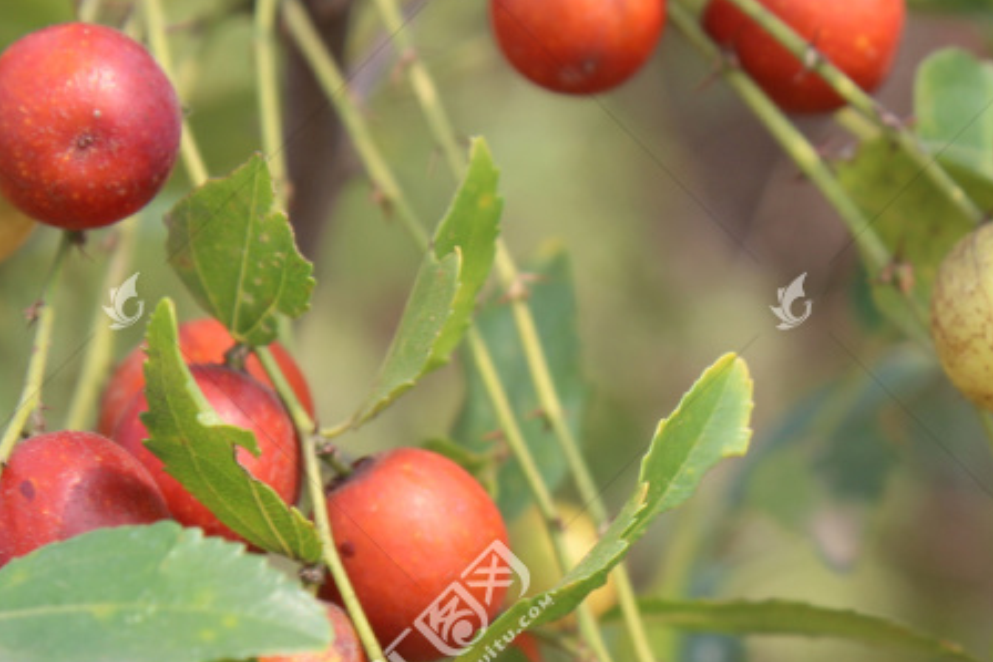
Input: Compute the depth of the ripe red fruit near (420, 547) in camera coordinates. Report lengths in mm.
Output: 210 mm
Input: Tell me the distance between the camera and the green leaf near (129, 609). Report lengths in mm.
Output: 187 mm
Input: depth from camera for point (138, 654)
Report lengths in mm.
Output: 183 mm
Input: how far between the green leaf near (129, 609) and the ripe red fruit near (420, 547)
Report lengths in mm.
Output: 34 mm
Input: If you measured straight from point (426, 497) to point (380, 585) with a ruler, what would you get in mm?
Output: 9 mm
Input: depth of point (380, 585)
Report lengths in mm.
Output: 211 mm
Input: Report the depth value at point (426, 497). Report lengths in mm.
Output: 212 mm
